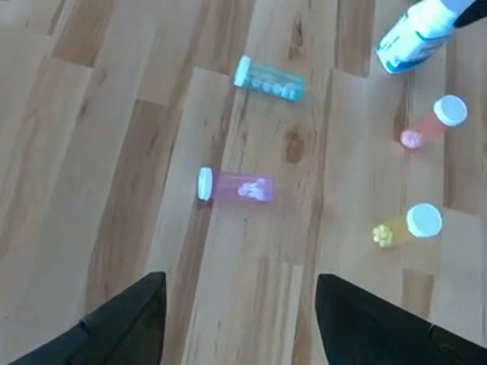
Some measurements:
- Could you tell me how far to the left or right the white cap @ (x=425, y=220) is from the fingers? [centimetres] Roughly is fine.
- 16 centimetres to the right
- Tell me whether the jaws would still fall short of the white cap @ (x=425, y=220) once pushed 50 centimetres along their axis.
- No
- Say how far the tool tip is from the pink bottle @ (x=447, y=115). [centimetres] Roughly is fine.
- Around 32 centimetres
- Operator question: how far should I jog the arm left/right and up/down to center on the small white bottle @ (x=420, y=34)? [centimetres] Roughly is fine.
- 18 centimetres to the right, 10 centimetres up
- How far does the TCP still need to travel forward to reach the level of the small white bottle @ (x=420, y=34)? [centimetres] Roughly is fine.
- Around 31 centimetres
